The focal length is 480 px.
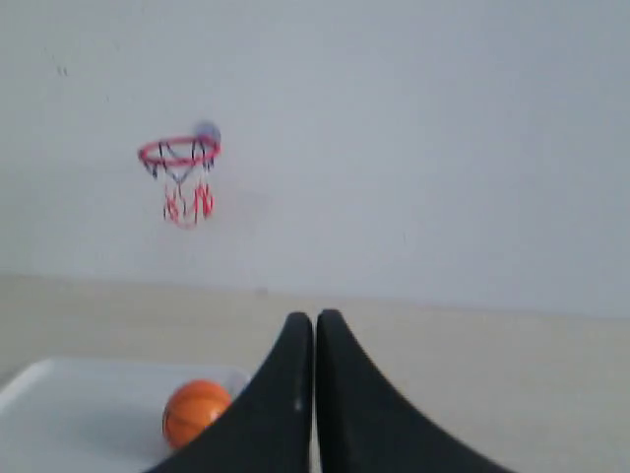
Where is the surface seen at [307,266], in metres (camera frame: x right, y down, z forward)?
(-0.009, 0.073, 0.716)

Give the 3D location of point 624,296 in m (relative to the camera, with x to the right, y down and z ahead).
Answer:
(0.408, 0.103, 0.643)

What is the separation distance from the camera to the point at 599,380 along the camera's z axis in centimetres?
52.8

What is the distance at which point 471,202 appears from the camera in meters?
0.64

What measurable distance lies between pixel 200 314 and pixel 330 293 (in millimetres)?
190

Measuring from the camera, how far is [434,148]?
0.63 meters

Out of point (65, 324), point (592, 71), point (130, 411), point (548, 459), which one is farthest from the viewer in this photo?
point (65, 324)

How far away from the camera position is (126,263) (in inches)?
30.55

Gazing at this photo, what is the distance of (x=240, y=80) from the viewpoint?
0.65m

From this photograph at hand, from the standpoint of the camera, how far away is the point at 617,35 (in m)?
0.56

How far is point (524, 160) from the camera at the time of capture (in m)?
0.62

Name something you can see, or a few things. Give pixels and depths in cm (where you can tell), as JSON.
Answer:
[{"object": "orange ball", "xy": [194, 413], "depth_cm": 40.9}, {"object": "hoop", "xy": [180, 152]}]

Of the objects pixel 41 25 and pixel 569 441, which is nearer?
pixel 569 441

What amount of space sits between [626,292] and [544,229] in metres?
0.14

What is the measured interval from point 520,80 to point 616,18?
11.6 centimetres

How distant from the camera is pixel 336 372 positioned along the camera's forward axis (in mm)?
87

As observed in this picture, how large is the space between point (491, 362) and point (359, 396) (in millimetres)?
541

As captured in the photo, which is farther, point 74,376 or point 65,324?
point 65,324
